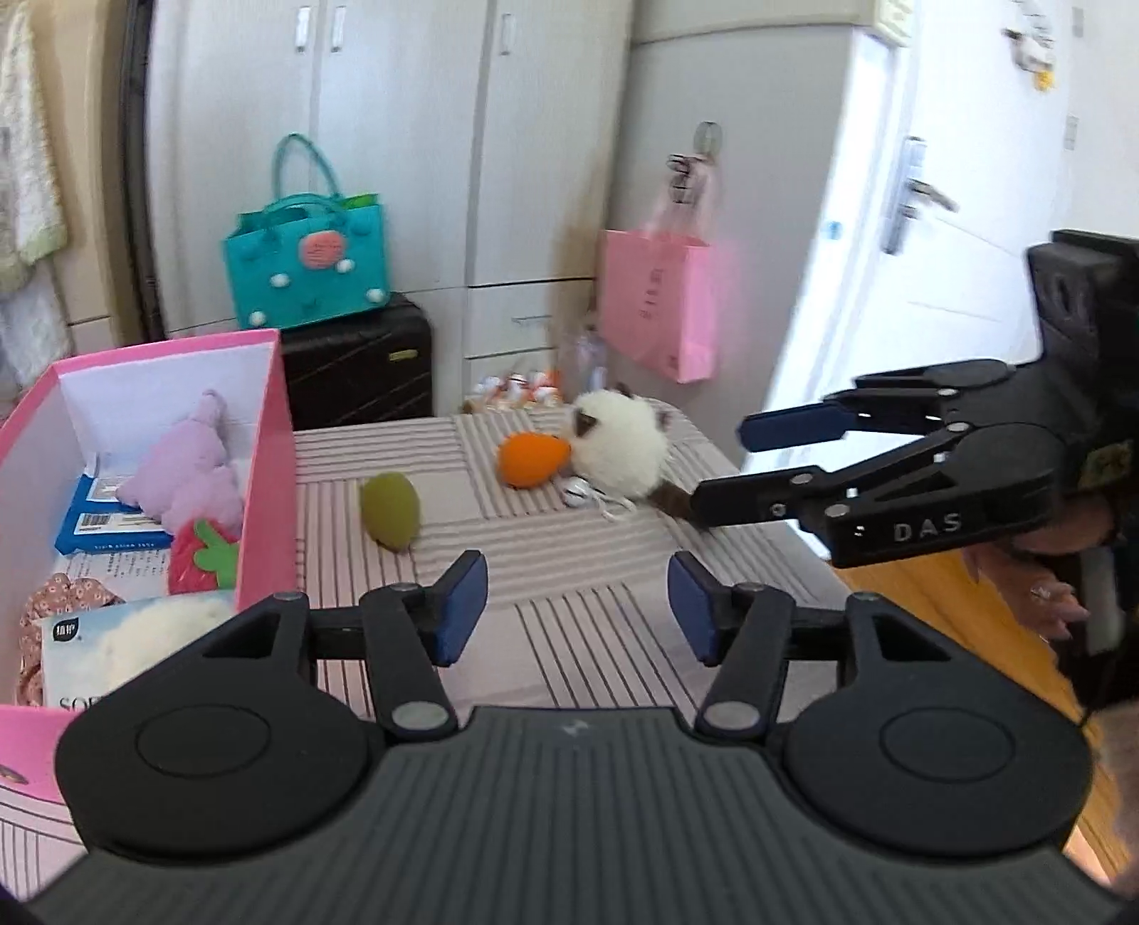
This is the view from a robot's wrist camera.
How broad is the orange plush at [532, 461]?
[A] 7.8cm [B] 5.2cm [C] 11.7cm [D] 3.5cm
[B] 5.2cm
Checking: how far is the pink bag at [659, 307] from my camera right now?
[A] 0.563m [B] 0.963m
[B] 0.963m
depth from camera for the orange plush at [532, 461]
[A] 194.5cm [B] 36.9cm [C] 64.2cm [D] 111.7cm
[B] 36.9cm
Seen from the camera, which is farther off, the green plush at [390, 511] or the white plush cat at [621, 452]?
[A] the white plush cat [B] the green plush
[A] the white plush cat
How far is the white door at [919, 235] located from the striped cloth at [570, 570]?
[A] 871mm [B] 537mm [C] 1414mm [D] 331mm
[A] 871mm
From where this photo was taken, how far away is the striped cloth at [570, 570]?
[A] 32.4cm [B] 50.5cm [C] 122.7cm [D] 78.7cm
[A] 32.4cm
